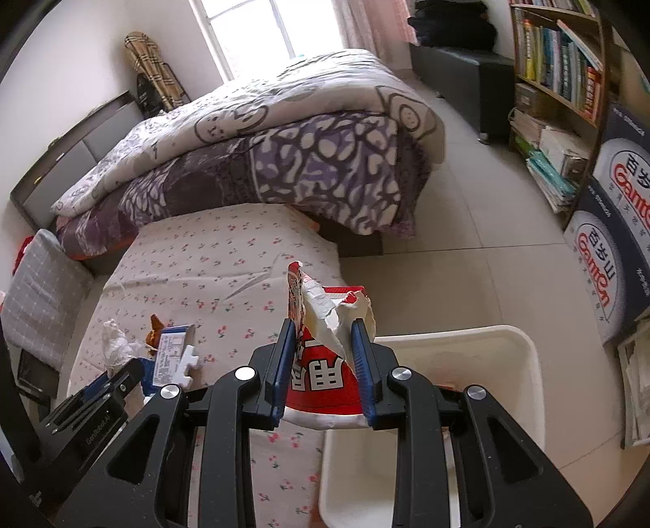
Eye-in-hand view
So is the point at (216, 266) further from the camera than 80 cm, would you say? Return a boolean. false
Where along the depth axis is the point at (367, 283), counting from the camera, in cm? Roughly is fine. around 60 cm
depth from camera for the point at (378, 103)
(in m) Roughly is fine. around 0.38 m
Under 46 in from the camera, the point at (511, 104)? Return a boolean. true
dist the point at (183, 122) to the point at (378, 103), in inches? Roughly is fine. around 20 in
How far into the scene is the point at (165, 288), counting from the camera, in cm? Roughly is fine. around 37 cm
